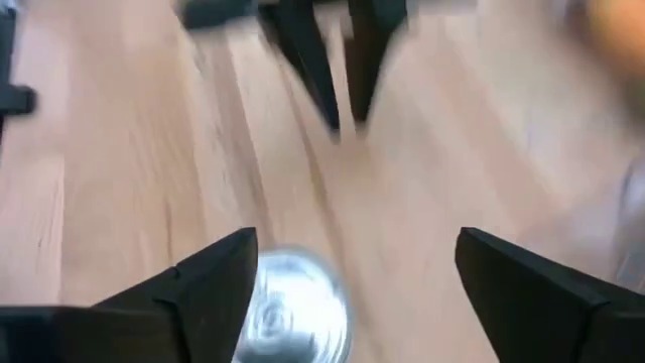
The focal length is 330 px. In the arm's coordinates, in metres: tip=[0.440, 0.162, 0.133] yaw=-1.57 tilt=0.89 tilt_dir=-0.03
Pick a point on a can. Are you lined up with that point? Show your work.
Can: at (292, 309)
Spot straight below the gripper: (335, 295)
Gap right in the picture ≈ -0.025 m
Gap up in the picture ≈ -0.009 m
Picture right, in the arm's axes = (cos(yaw), sin(yaw)) = (cos(-1.57), sin(-1.57)) = (0.001, -1.000)
Picture up, in the arm's axes = (-sin(yaw), cos(yaw)) = (1.000, 0.001)
Move = gap right * picture right + gap up * picture up = -0.025 * (0.001, -1.000) + (-0.009) * (1.000, 0.001) = (-0.009, 0.025) m
Goal = tip + move = (0.440, 0.162) + (-0.009, 0.025) = (0.431, 0.187) m
Length of the move = sqrt((-0.009)^2 + 0.025^2) = 0.027 m
Lined up (within 0.02 m)? 0.027 >= 0.02, so no
